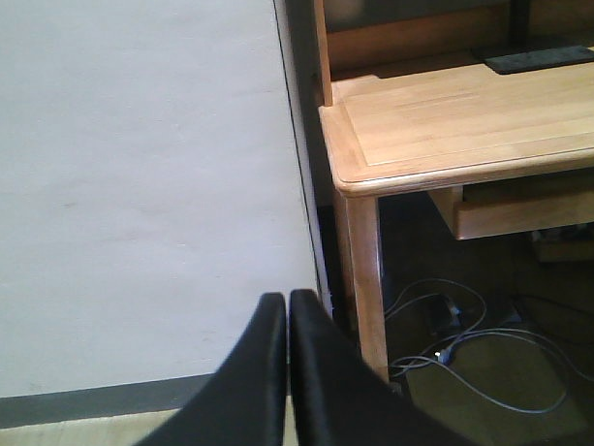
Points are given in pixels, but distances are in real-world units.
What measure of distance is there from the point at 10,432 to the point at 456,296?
1.300 metres

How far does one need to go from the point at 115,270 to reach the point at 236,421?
1.024 metres

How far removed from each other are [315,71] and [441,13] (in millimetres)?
306

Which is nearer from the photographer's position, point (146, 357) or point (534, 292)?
point (146, 357)

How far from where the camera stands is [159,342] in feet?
3.722

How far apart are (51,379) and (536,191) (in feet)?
3.799

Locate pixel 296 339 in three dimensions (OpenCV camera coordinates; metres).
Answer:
(0.000, 0.023, 0.096)

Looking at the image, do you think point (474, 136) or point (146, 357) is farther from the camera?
point (146, 357)

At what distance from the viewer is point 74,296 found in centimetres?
105.3

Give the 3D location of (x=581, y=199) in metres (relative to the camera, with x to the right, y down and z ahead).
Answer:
(0.356, -0.030, 0.617)

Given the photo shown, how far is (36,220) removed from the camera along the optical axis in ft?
3.110

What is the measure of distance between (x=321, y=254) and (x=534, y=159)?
55.4 cm

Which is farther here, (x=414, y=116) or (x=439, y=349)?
(x=439, y=349)

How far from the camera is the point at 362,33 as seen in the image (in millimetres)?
979

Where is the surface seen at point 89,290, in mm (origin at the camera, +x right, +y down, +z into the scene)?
(-451, 146, 1045)

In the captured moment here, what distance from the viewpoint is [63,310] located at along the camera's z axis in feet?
3.529

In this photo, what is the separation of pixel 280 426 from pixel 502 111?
2.393ft

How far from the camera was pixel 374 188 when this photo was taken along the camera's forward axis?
0.590m

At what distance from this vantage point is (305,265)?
1.024 meters

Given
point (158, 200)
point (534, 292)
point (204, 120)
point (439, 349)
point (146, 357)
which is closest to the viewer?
point (204, 120)

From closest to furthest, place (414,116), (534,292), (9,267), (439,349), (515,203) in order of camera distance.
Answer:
1. (515,203)
2. (414,116)
3. (9,267)
4. (439,349)
5. (534,292)

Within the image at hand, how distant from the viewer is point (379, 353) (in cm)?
77.5

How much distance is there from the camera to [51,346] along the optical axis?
113.5cm
